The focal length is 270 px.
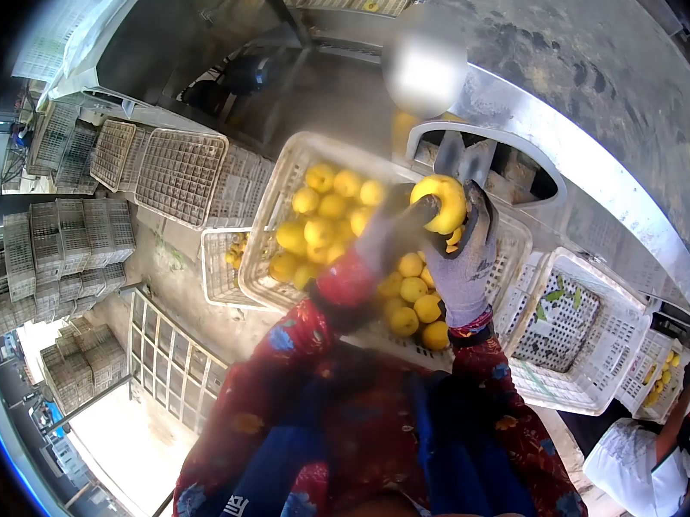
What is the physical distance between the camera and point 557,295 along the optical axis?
67.1 centimetres

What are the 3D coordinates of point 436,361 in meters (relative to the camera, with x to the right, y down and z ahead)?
(0.201, 0.229, 0.533)

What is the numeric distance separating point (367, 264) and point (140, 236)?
251.9 centimetres

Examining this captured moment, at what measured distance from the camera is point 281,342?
321 mm

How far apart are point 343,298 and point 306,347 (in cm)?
8.2

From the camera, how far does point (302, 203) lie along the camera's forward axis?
0.582 meters

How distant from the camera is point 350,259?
0.303 m

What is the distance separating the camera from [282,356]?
0.317m

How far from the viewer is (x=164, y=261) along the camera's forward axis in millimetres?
1877

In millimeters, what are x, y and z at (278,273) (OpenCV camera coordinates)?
(-164, 36, 637)

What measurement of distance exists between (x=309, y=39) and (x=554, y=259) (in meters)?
1.264

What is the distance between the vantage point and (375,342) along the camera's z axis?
1.719 feet

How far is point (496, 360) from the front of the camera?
29.7cm

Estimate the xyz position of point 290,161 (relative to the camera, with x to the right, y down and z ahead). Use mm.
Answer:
(-114, -198, 511)

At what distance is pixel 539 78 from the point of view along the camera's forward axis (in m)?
0.134

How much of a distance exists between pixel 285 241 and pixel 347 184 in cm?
19.3
